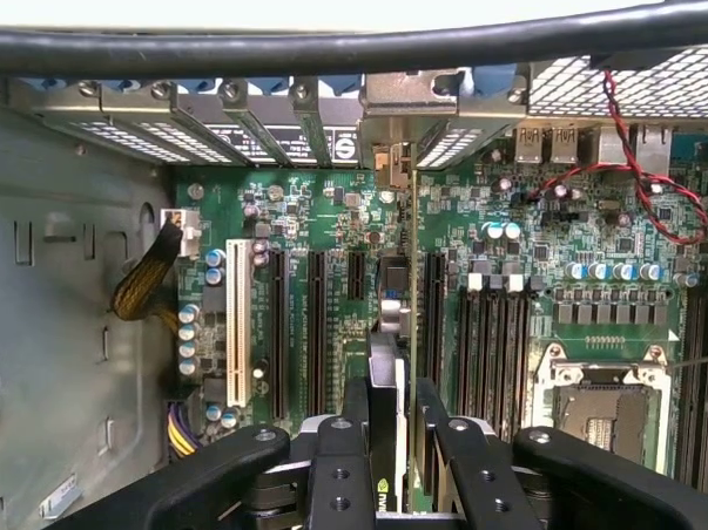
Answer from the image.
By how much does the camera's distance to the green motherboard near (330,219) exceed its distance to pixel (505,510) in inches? 6.6
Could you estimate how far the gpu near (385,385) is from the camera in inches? 5.4
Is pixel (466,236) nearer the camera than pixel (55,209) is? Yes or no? no
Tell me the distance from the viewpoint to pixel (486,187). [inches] 9.6
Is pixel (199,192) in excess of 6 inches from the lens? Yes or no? yes
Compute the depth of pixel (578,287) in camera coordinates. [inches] 9.7
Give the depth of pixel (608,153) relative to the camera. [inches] 8.5
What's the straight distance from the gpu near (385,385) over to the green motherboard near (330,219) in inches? 4.9
